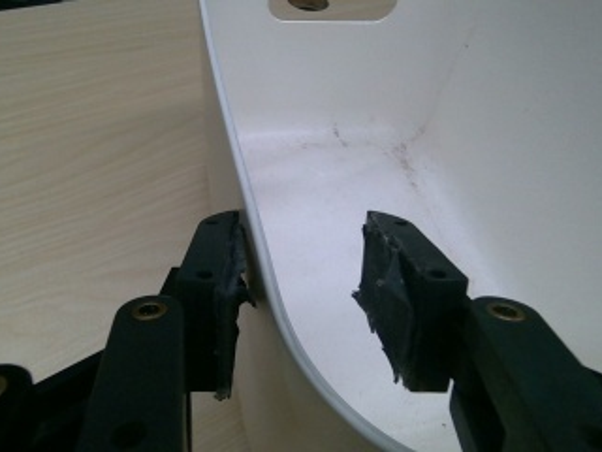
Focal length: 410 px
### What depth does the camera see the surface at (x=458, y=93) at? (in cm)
About 30 cm from the camera.

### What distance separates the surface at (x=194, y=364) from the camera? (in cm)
It's roughly 8 cm from the lens.

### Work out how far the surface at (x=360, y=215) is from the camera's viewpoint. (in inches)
I'd estimate 11 in.

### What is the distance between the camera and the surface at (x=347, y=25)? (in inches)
Around 11 in.

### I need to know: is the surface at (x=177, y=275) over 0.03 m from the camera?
Yes

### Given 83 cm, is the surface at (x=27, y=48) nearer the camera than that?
Yes

